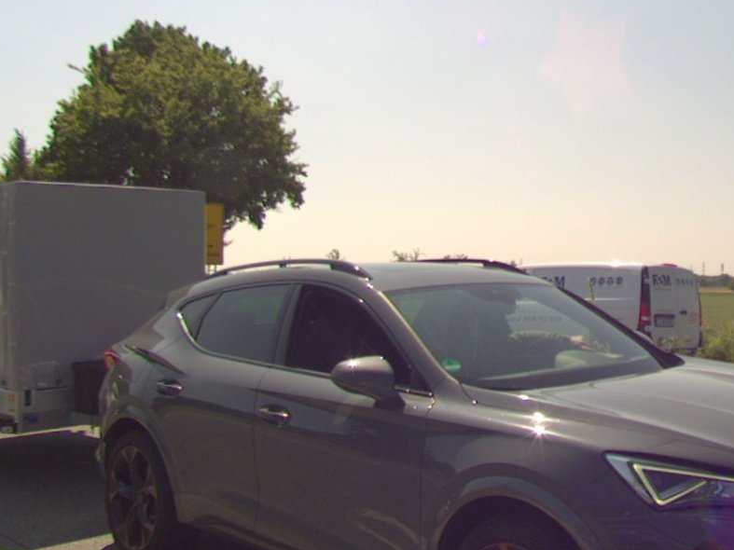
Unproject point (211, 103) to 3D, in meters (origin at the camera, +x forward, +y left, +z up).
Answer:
(40.08, 6.17, 6.89)

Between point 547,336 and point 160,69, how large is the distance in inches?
1523

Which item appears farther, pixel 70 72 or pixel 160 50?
pixel 160 50

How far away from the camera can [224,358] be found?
14.7 feet

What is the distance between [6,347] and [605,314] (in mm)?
4281

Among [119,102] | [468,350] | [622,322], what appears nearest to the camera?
[622,322]

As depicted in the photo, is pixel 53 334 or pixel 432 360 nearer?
pixel 432 360

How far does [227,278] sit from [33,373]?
7.73ft

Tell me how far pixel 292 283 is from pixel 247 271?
486mm

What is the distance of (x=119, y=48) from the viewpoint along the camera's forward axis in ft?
141

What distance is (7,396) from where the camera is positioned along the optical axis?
7.01 meters

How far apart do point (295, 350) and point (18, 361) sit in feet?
10.6

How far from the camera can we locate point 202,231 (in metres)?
7.64

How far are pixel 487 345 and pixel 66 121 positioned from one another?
135 ft

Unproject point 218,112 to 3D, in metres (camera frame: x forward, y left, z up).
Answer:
(38.23, 5.62, 6.22)

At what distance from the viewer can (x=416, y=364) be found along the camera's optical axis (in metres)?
4.88

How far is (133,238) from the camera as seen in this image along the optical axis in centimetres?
731

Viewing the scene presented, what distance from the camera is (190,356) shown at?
4.79 metres

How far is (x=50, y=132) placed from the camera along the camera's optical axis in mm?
42547

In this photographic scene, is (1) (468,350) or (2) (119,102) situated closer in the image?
(1) (468,350)

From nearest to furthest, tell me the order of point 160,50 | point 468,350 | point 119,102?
1. point 468,350
2. point 119,102
3. point 160,50

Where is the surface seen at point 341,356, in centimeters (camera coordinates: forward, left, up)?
(460, 11, -38)

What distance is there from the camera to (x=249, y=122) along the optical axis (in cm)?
3961
